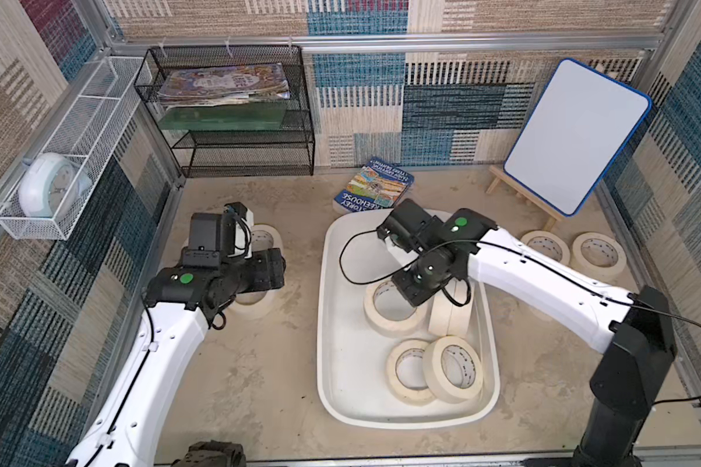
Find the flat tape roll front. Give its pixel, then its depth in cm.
(409, 395), 81.9 cm
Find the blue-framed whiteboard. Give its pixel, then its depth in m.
(582, 117), 0.867 m
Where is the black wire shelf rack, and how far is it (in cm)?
(263, 128), 95.5 cm
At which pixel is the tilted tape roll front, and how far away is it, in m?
(453, 370), 0.875 m
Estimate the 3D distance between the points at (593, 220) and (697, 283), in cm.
28.4
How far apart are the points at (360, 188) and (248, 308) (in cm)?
41.5
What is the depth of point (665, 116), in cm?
100.3
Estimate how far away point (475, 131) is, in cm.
120.1
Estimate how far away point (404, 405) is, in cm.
82.7
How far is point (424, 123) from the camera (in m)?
1.171
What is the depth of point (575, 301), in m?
0.491
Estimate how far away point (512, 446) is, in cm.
79.7
